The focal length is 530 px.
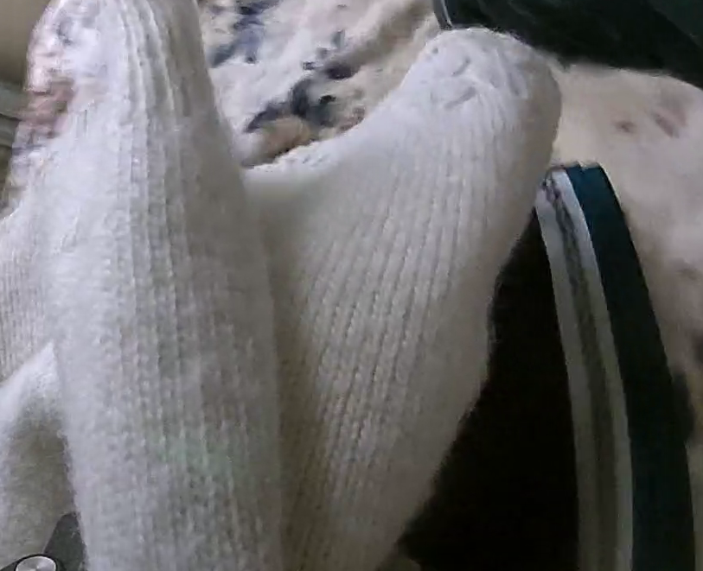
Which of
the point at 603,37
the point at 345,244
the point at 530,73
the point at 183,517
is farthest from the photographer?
the point at 603,37

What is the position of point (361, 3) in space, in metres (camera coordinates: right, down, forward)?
(0.021, -0.245, 0.418)

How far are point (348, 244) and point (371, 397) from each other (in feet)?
0.089

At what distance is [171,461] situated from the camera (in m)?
0.067

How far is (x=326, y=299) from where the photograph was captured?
8.9 centimetres

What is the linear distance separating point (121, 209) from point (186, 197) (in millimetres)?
10

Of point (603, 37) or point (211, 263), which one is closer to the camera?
point (211, 263)

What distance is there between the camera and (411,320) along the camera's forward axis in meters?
0.090

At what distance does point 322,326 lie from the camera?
3.45 inches

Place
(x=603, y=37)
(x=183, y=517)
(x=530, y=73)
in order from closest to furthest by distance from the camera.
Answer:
(x=183, y=517) < (x=530, y=73) < (x=603, y=37)

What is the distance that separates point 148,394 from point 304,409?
0.025 meters

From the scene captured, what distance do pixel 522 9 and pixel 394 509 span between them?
322 mm

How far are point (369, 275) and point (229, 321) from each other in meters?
0.027

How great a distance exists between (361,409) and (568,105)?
29.2 cm

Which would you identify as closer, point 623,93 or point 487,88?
point 487,88

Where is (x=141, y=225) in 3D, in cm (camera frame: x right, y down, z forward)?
(-3.1, -0.9, 7.5)

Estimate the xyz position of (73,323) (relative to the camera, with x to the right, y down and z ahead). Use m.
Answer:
(-0.043, 0.006, 0.075)

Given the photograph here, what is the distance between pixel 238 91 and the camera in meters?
0.494

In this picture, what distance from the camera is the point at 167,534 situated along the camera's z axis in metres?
0.064

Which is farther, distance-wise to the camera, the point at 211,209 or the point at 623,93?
the point at 623,93

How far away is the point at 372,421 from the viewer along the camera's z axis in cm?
8.4

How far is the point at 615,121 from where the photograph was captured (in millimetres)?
284

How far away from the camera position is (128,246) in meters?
0.074
